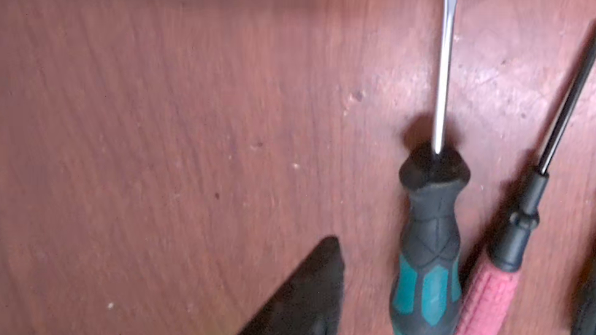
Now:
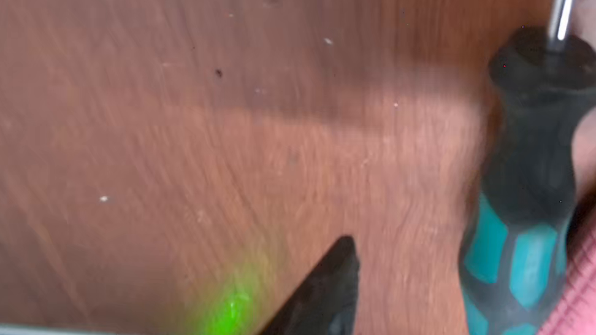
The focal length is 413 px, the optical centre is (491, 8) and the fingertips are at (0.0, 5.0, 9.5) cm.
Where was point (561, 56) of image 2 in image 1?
[440, 161]
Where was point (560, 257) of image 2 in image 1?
[454, 289]
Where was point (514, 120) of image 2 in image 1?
[415, 204]
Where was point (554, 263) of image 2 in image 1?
[450, 293]
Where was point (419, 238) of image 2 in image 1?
[361, 297]
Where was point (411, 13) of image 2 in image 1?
[350, 144]
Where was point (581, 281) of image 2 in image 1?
[472, 306]
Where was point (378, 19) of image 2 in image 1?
[329, 149]
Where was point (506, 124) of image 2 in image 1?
[412, 207]
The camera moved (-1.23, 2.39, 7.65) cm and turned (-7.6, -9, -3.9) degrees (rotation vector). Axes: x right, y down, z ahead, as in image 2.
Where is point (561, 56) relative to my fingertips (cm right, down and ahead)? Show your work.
In image 1: (440, 161)
Lens distortion: small
Corrected for the turn = (440, 161) rotated by (7.6, 9, 3.9) degrees = (498, 99)
Disparity in x = 498 − 561 = -63 px
Pixels from centre = 498 − 491 = 7 px
Depth = (focal length × move right − pixels from centre × move ahead) ÷ disparity = (413 × (-1.23) − 7 × 7.65) ÷ (-63) = (-507.99 − 53.55) ÷ (-63) = -561.54 ÷ (-63) = 8.9 cm
Right of the camera = (x − centre x) × depth ÷ focal length = (561 − 491) × 8.9 ÷ 413 = 1.5 cm
Down from the camera = (y − centre y) × depth ÷ focal length = (56 − 8) × 8.9 ÷ 413 = 1.0 cm
Offset = (right, down, depth) − fingertips = (1.5, 1.0, 8.9) − (0.0, 5.0, 9.5) = (1.5, -4.0, -0.6) cm
Between the fingers? no
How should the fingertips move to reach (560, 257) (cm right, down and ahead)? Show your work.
In image 1: (454, 289)
Lens distortion: small
Corrected for the turn = (454, 289) rotated by (7.6, 9, 3.9) degrees = (504, 213)
Disparity in x = 504 − 560 = -56 px
Pixels from centre = 504 − 491 = 13 px
Depth = (focal length × move right − pixels from centre × move ahead) ÷ disparity = (413 × (-1.23) − 13 × 7.65) ÷ (-56) = (-507.99 − 99.45) ÷ (-56) = -607.44 ÷ (-56) = 10.8 cm
Right of the camera ≈ 1.8 cm
Down from the camera ≈ 6.0 cm
Offset = (right, down, depth) − fingertips = (1.8, 6.0, 10.8) − (0.0, 5.0, 9.5) = (1.8, 1.0, 1.3) cm
Between the fingers? maybe
